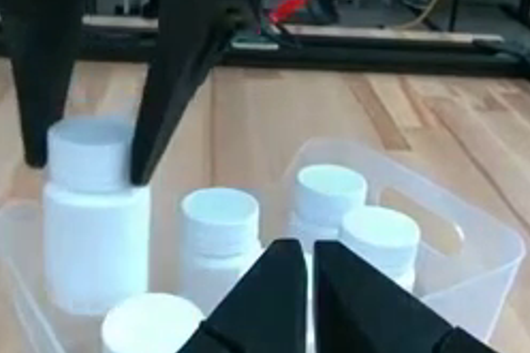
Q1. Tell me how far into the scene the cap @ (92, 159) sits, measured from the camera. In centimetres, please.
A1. Roughly 24.7 centimetres

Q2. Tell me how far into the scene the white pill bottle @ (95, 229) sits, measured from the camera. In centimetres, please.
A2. Roughly 25.4 centimetres

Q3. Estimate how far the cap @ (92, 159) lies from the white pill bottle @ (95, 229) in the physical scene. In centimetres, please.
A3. Roughly 2.7 centimetres

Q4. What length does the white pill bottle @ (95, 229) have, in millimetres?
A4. Roughly 76 millimetres

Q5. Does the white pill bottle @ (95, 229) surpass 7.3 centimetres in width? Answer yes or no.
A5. No

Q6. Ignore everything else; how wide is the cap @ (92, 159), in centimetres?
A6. Roughly 2.9 centimetres

